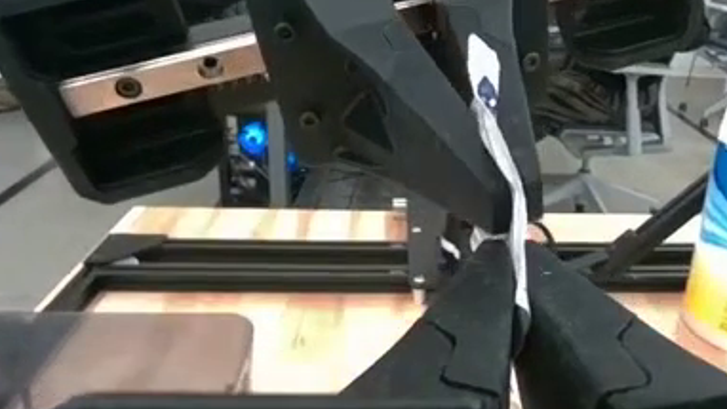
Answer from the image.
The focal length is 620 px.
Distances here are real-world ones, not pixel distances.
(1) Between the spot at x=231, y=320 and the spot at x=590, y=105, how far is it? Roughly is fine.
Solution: About 1761 mm, straight-line.
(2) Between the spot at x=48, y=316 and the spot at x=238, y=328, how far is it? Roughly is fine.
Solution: About 187 mm, straight-line.
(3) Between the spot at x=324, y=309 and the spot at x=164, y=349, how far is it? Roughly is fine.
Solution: About 141 mm, straight-line.
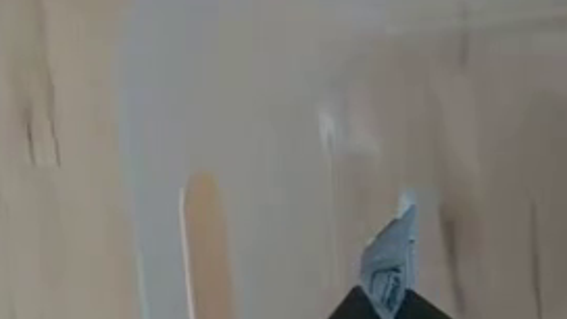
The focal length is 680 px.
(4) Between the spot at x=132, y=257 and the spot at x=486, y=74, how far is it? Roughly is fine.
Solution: About 121 mm, straight-line.
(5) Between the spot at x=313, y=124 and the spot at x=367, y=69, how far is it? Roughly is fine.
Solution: About 21 mm, straight-line.
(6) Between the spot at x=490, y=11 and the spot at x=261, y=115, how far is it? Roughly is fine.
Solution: About 68 mm, straight-line.
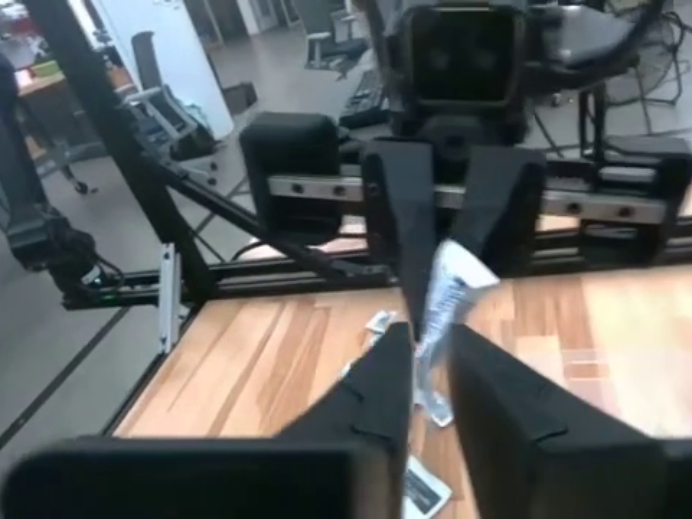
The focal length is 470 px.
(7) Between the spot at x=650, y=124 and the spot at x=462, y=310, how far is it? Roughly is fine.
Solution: About 3125 mm, straight-line.
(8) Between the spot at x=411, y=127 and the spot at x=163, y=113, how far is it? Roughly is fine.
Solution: About 3757 mm, straight-line.
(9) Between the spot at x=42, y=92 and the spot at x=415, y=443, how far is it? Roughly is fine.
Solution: About 4579 mm, straight-line.
